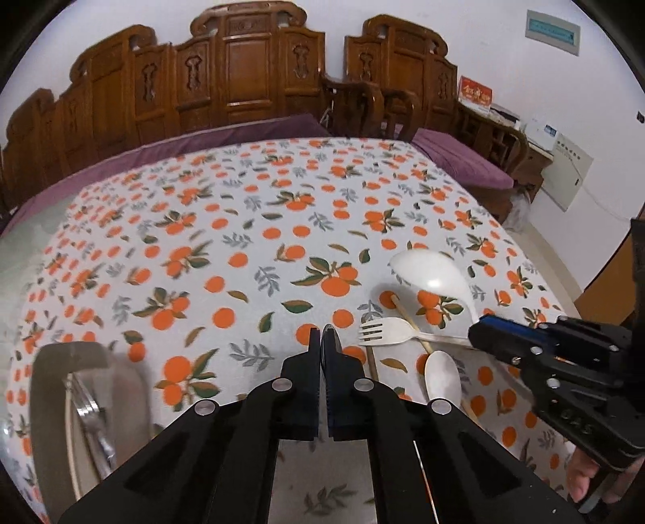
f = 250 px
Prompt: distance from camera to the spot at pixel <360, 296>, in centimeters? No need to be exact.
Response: 24

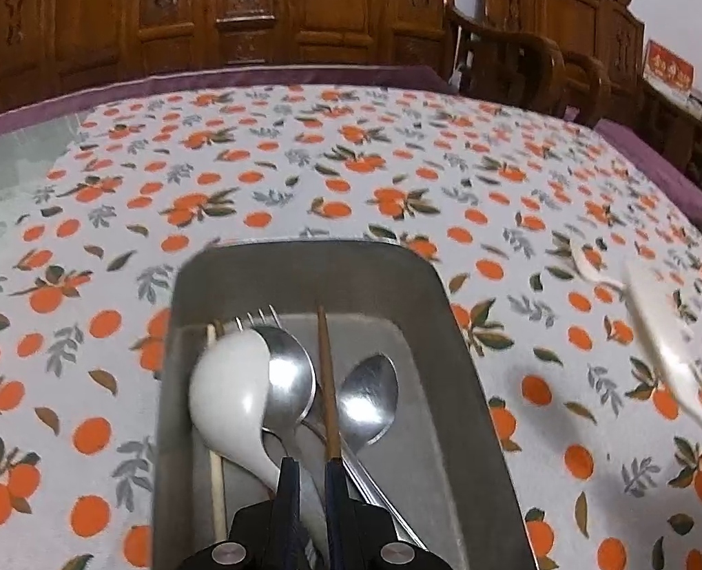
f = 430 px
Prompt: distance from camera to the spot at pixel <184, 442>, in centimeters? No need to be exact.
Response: 16

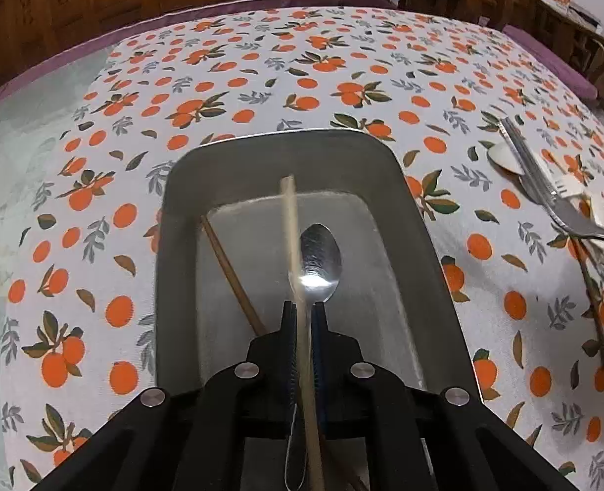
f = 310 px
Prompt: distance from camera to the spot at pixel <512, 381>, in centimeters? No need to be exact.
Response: 14

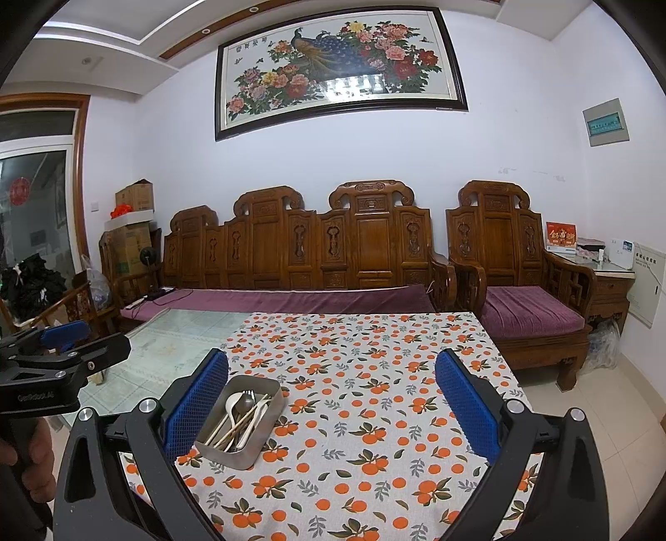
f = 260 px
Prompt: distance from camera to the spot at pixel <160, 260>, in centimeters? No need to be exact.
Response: 193

